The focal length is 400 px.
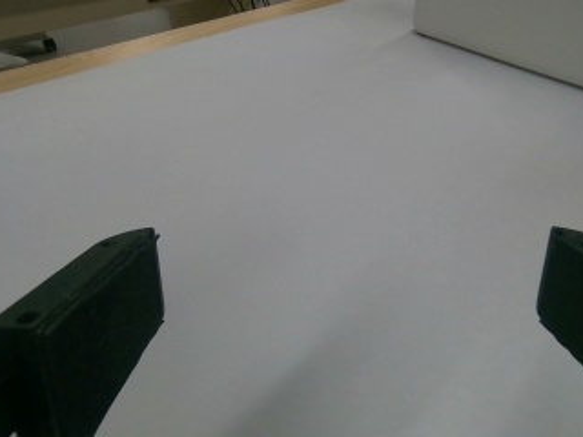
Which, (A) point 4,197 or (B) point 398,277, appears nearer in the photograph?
(B) point 398,277

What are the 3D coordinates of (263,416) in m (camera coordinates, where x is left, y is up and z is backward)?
(0.010, -0.072, -0.144)

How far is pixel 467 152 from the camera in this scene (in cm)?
26.8

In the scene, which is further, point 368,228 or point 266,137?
point 266,137

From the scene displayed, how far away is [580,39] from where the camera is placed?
320 millimetres

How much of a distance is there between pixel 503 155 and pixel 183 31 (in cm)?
38.9

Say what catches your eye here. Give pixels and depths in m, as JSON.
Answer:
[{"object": "white tray", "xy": [560, 46], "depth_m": 0.333}]

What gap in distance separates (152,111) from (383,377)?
0.813 ft

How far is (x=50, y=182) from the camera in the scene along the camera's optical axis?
23.8 cm

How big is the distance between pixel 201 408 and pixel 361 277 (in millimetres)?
90

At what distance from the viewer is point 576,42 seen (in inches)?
12.71

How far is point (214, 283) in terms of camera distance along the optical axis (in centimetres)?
18.7

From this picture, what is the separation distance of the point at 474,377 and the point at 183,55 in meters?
0.356

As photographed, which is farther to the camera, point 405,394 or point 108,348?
point 405,394

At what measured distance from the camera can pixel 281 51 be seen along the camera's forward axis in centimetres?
38.6

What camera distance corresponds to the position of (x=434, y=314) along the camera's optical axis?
17.5 centimetres

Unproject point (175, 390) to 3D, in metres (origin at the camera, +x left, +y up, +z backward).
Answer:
(0.044, -0.065, -0.151)

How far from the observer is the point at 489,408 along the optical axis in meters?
0.145
